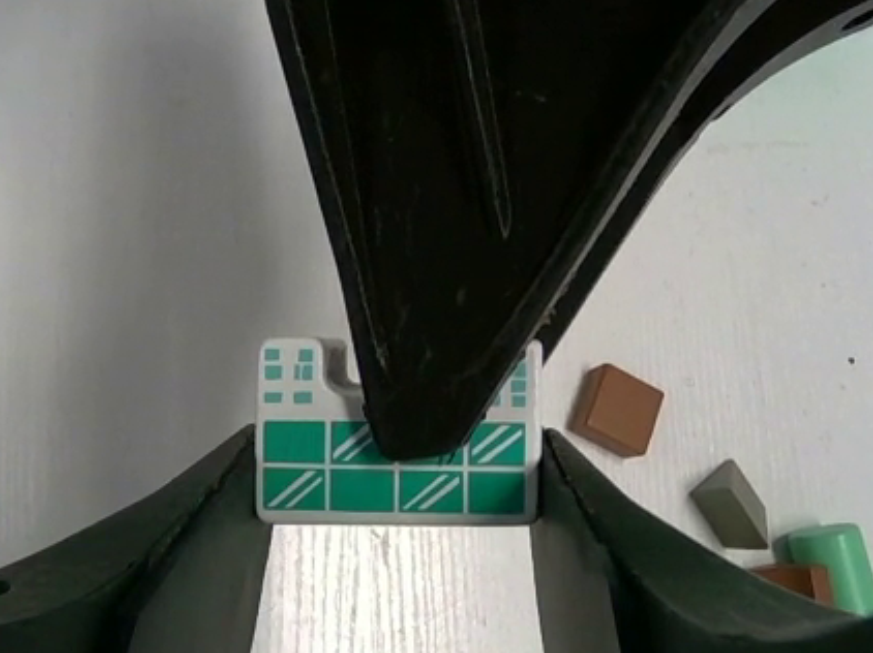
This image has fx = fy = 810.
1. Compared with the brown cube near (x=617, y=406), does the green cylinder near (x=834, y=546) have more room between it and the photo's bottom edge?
No
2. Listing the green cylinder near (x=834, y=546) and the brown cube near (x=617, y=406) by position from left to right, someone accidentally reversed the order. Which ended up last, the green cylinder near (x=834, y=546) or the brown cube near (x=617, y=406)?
The brown cube
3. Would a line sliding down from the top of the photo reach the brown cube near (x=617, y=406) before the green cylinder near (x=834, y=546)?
Yes
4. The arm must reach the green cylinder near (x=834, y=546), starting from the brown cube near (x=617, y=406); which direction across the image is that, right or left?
Right
